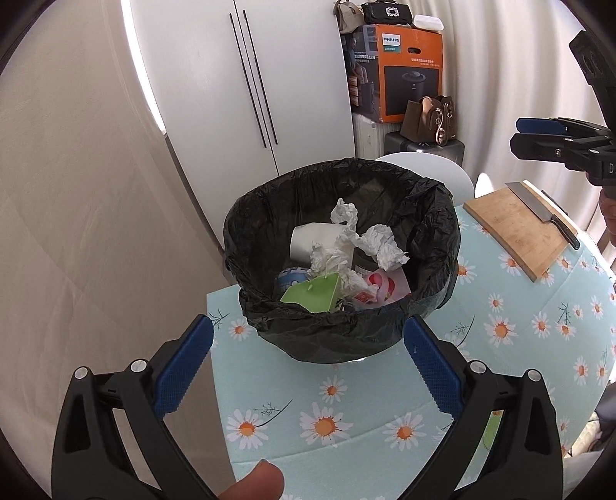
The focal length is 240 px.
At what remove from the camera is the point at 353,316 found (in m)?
0.15

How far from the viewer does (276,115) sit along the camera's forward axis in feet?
3.57

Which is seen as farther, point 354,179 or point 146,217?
point 146,217

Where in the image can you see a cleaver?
[543, 214]

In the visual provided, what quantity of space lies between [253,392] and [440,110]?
1.20m

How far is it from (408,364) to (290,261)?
23.2 centimetres

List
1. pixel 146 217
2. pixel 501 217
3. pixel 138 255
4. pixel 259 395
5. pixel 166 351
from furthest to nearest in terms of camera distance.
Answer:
1. pixel 146 217
2. pixel 138 255
3. pixel 501 217
4. pixel 259 395
5. pixel 166 351

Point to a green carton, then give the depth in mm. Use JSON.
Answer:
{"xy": [312, 294], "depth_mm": 290}

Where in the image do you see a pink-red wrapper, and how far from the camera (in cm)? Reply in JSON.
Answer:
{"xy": [385, 287], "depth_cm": 27.4}

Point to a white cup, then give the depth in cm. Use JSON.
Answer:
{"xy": [312, 240], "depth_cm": 32.9}

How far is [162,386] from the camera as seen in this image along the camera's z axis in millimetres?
60

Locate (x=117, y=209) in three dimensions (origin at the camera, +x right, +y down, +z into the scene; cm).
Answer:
(-49.1, -10.6, 46.2)

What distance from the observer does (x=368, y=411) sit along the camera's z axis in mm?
246

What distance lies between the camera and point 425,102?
80.7 centimetres

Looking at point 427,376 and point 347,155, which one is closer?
point 427,376

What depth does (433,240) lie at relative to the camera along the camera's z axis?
0.685ft

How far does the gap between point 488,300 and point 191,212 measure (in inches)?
49.33

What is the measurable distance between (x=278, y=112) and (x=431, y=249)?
1.16m

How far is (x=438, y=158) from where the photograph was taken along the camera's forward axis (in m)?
0.53

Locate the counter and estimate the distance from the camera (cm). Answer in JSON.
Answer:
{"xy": [347, 408], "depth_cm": 25.5}

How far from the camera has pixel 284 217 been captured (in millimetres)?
341

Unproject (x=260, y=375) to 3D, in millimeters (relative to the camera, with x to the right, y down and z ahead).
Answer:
(-68, 181, 303)
